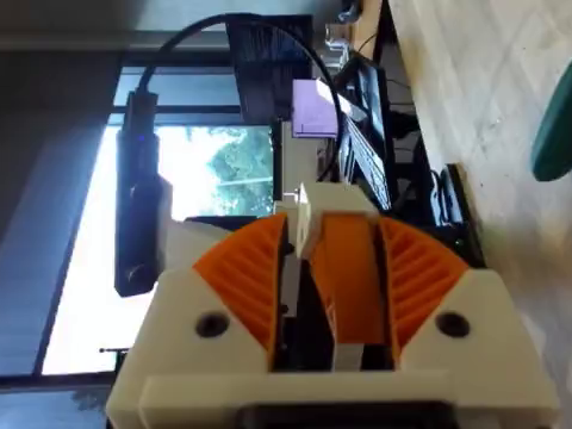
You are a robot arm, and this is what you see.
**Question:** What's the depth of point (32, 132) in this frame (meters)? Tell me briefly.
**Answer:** Along the camera's viewing axis, point (32, 132) is 3.16 meters out.

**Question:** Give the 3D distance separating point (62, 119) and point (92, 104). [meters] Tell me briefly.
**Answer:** distance from point (62, 119) to point (92, 104) is roughly 0.23 meters

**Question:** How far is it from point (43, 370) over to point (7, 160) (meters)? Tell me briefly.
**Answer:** Straight-line distance, point (43, 370) to point (7, 160): 1.45 meters.

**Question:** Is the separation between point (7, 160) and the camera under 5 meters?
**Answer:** Yes.

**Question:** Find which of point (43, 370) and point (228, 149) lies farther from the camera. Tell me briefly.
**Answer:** Of point (43, 370) and point (228, 149), the more remote from the camera is point (228, 149).

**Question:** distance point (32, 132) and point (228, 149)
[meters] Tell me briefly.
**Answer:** distance from point (32, 132) to point (228, 149) is roughly 1.34 meters

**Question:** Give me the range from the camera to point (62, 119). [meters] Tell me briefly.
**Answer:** In this image, the depth of point (62, 119) is roughly 3.23 meters.

